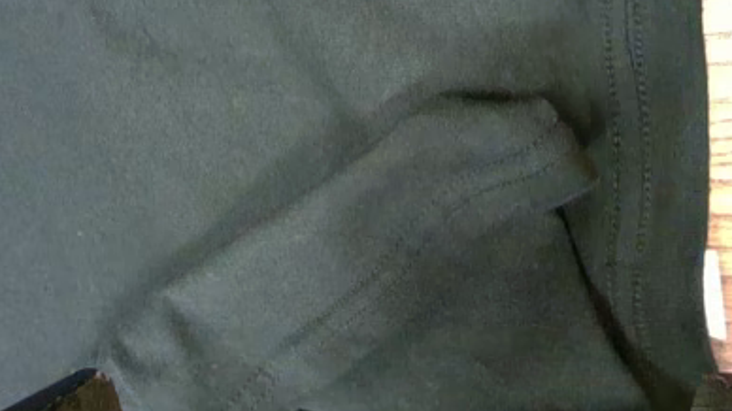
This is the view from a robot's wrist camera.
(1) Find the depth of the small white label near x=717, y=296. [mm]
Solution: Roughly 170 mm
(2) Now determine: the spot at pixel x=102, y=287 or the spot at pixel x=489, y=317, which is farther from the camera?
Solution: The spot at pixel x=102, y=287
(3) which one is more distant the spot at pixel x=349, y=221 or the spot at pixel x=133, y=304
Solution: The spot at pixel x=133, y=304
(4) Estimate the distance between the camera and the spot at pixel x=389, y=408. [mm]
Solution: Roughly 204 mm
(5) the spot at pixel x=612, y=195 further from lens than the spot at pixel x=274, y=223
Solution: No
